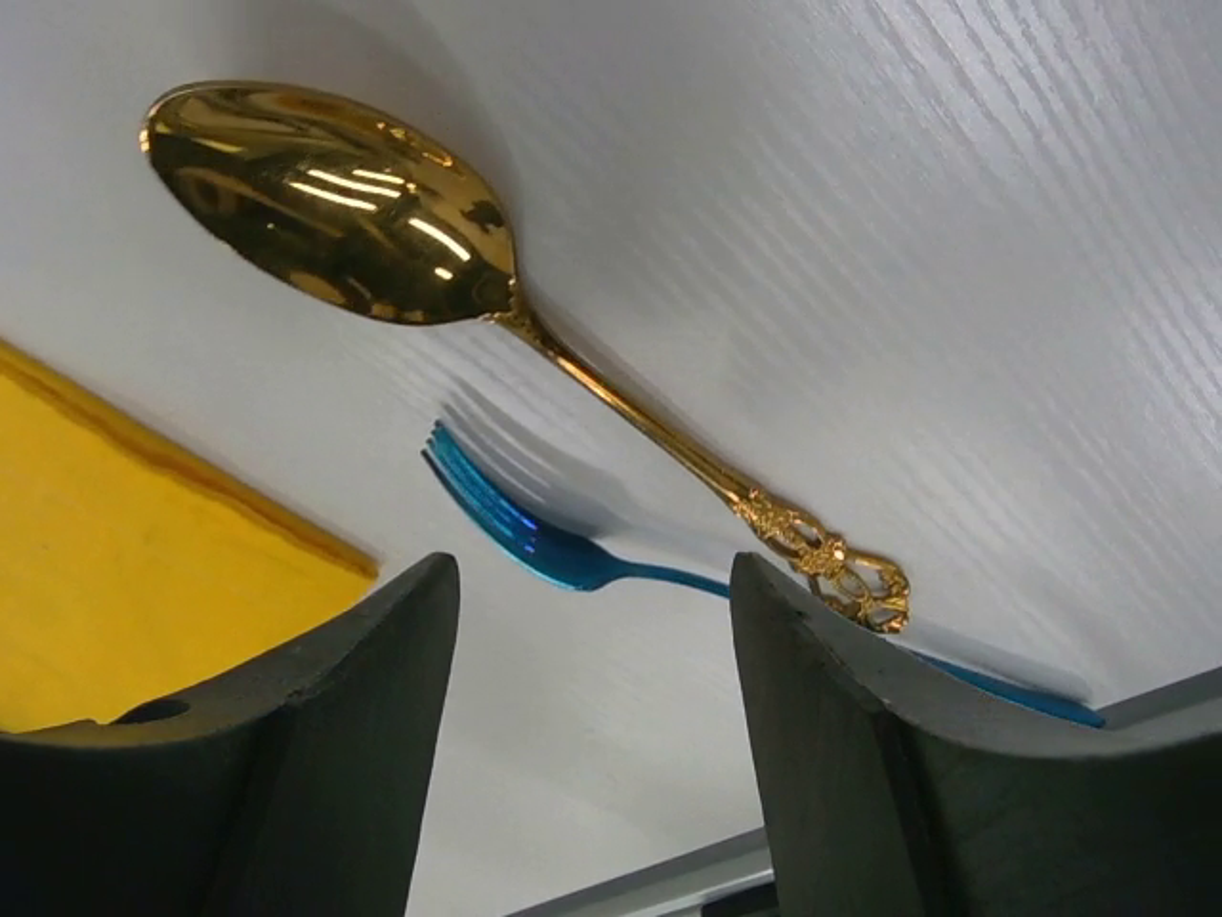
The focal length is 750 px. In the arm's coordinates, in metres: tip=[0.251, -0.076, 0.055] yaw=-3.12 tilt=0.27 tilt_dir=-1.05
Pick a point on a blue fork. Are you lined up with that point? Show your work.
Blue fork: at (558, 554)
Spot straight below the gripper: (617, 442)
Error right in the image: about -0.014 m
Error up in the image: about -0.031 m
Image right, in the arm's axes = (cos(yaw), sin(yaw)) = (cos(-3.12), sin(-3.12)) = (-1.000, -0.022)
Image up, in the arm's axes = (-sin(yaw), cos(yaw)) = (0.022, -1.000)
Move = error right * image right + error up * image up = -0.014 * (-1.000, -0.022) + (-0.031) * (0.022, -1.000) = (0.013, 0.031) m
Target = tip + move = (0.251, -0.076) + (0.013, 0.031) = (0.264, -0.045) m
Distance to move = sqrt(0.013^2 + 0.031^2) = 0.034 m
Lined up (within 0.02 m)? 0.034 >= 0.02, so no
